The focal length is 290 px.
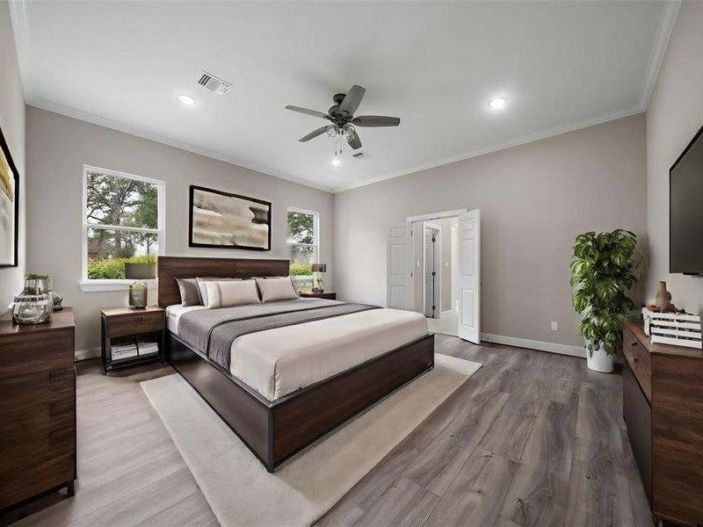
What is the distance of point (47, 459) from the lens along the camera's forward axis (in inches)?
55.6

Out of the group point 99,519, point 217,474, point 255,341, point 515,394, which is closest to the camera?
point 99,519

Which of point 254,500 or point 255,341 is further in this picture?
point 255,341

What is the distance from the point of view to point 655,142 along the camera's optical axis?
9.58 feet

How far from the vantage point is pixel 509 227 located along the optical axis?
170 inches

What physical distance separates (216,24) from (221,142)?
86.8 inches

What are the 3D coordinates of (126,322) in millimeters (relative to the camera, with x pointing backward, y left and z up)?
(-3215, 2554, -673)

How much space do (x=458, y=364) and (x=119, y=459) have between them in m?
3.22

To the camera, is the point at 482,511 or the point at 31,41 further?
the point at 31,41

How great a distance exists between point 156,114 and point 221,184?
139 cm

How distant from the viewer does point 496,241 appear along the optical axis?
4435 mm

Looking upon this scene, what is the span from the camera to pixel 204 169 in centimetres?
448

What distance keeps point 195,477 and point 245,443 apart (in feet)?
1.10

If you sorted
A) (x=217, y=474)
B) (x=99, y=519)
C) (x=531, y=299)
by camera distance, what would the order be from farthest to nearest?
(x=531, y=299) > (x=217, y=474) > (x=99, y=519)

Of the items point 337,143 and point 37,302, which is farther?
point 337,143

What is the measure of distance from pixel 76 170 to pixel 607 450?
567 centimetres

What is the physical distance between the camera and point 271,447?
168 cm

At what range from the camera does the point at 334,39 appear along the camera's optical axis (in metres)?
2.33

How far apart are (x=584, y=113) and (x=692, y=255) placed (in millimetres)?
2630

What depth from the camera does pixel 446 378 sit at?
3.08 meters

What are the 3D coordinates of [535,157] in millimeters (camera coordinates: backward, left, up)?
(-4108, -2568, 1483)

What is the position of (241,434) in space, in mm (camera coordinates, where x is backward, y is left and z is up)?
(-1964, 761, -1173)

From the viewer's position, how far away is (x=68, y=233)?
3.32 meters
